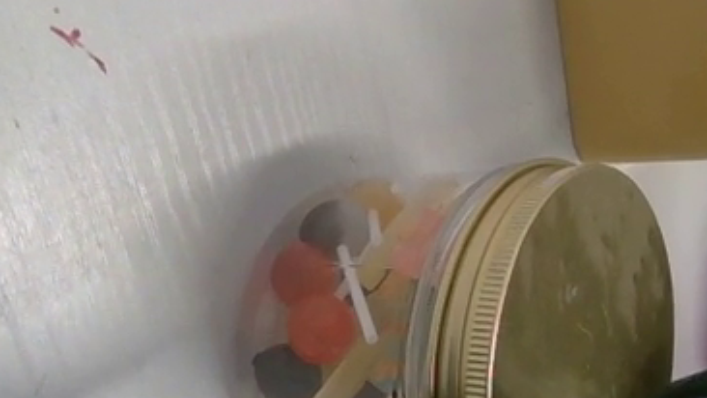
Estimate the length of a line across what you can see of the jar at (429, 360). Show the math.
True size: about 9.6 cm
Edges: (238, 360), (671, 360)
Size in the image = 671 - 238 = 433 px
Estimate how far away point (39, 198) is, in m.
0.14
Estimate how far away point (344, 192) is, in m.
0.20
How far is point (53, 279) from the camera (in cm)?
14.5
